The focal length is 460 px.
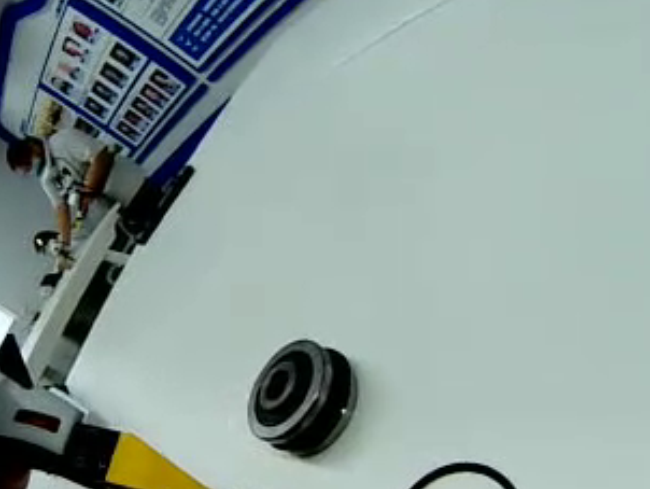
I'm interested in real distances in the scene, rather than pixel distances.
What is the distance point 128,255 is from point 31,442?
82.10 inches

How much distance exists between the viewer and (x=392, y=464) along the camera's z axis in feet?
0.415

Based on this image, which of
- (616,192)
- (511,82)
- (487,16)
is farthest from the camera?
(487,16)

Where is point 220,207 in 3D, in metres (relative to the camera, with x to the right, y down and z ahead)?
(-0.105, -0.039, 0.457)

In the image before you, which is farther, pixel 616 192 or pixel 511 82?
pixel 511 82

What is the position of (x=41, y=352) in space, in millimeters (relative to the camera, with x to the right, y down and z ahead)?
(-1236, 430, 1685)

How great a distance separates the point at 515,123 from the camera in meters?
0.190

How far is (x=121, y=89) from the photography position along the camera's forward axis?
2971 millimetres

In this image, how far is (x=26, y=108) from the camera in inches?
130.57

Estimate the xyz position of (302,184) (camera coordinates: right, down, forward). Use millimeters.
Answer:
(-15, -43, 325)

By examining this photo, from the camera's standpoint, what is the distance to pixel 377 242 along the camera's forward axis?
210 mm

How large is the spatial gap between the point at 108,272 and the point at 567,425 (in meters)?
2.226

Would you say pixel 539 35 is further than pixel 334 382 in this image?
Yes

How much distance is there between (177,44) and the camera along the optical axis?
255.6cm

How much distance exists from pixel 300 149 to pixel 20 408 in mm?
293

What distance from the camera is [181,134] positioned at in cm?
324.0

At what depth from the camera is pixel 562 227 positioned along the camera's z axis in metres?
0.137

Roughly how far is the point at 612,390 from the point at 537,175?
0.298 ft

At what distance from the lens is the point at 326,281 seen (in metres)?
0.222

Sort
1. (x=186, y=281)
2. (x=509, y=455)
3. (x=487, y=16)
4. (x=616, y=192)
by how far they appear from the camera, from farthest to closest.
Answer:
1. (x=186, y=281)
2. (x=487, y=16)
3. (x=616, y=192)
4. (x=509, y=455)

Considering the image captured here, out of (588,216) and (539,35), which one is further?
(539,35)

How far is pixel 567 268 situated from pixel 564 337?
0.024m

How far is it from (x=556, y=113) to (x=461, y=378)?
12.2cm
